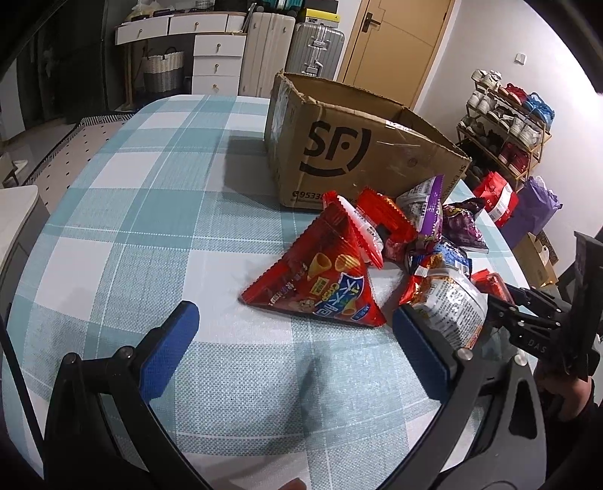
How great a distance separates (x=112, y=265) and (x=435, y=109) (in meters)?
2.618

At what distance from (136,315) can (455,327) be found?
0.226 meters

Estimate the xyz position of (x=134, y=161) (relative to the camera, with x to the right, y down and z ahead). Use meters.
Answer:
(-0.200, -0.094, 0.228)

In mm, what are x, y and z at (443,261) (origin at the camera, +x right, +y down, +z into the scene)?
(125, 21, 165)

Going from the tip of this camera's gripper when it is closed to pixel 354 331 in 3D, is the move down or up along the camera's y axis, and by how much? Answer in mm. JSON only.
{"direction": "down", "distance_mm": 35}

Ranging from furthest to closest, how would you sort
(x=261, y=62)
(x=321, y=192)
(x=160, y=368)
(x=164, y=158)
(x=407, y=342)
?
(x=261, y=62) > (x=164, y=158) > (x=321, y=192) > (x=407, y=342) > (x=160, y=368)

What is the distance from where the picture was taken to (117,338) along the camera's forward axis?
4.31 inches

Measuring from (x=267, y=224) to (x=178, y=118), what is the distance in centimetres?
28.1

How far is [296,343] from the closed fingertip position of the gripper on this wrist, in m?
0.038

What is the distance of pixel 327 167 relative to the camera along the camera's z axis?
0.609 feet

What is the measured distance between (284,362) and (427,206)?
16.4cm

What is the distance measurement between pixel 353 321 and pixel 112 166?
31.4 centimetres

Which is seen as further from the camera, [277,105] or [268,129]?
[268,129]

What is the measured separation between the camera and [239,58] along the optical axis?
3.864 ft

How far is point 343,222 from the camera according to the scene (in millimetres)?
120

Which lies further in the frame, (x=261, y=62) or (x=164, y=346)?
(x=261, y=62)

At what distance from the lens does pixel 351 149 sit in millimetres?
173

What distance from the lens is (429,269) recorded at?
0.570 feet

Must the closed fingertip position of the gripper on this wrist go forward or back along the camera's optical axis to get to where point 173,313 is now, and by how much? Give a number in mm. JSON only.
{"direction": "back", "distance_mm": 41}

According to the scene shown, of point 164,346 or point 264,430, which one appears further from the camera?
point 264,430

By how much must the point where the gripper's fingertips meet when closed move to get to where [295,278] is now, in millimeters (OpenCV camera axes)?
(1, -10, 4)

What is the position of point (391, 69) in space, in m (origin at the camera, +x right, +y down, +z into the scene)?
(0.940, -1.637, 1.682)

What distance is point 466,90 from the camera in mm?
1338

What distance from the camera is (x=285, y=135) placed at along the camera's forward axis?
19.2 centimetres

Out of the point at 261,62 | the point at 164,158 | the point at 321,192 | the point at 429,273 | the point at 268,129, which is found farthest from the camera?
the point at 261,62

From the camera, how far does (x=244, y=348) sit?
0.436 ft

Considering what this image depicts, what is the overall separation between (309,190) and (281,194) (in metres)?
0.026
